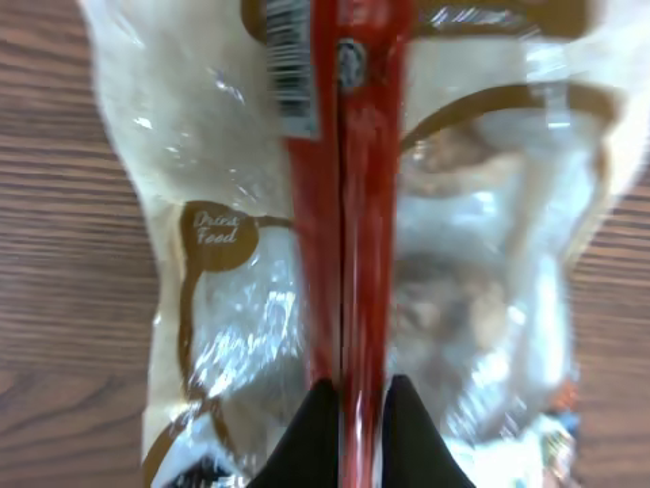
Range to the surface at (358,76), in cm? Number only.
9.2
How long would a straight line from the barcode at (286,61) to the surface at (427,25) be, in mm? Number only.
31
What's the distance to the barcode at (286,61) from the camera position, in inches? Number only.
3.8
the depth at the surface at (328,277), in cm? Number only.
11.6
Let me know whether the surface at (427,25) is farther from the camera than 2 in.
Yes.
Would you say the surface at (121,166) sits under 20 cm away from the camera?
Yes.
